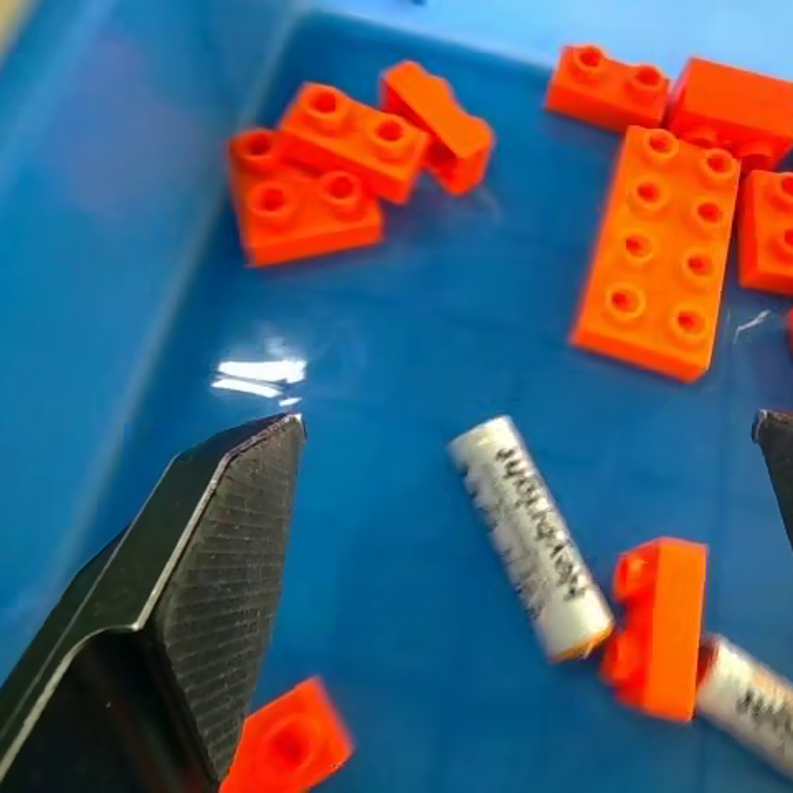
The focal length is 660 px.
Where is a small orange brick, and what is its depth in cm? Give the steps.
Position in the image: (656, 623)
Edges: (645, 710), (660, 539)
Span in pixels = √((660 - 645)² + (710 - 539)²) = 172 px
True span ≈ 3.1 cm
Distance from the camera = focal length · true span / span in pixels = 660 · 3.1 / 172 = 11.9 cm
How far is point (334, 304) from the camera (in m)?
0.149
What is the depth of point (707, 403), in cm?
15.2
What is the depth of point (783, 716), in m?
0.116
